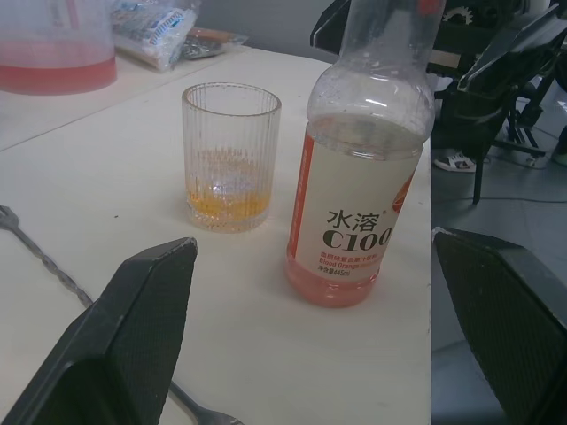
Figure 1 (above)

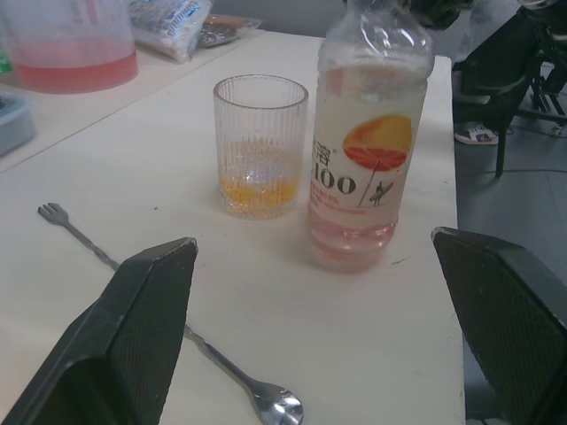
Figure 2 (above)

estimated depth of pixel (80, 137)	37.1 centimeters
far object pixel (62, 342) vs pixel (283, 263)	pixel (283, 263)
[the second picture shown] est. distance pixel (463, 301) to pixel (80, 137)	40.0 centimeters
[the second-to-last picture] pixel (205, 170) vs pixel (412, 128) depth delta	8.0 centimeters
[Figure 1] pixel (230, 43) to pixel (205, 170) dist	51.8 centimeters
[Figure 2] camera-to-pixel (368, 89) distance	17.4 centimeters
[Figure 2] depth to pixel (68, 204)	28.3 centimeters
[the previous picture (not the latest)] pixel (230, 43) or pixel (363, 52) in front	pixel (363, 52)
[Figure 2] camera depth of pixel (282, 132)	23.8 centimeters
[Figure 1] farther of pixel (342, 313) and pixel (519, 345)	pixel (342, 313)
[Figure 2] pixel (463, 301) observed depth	8.5 centimeters
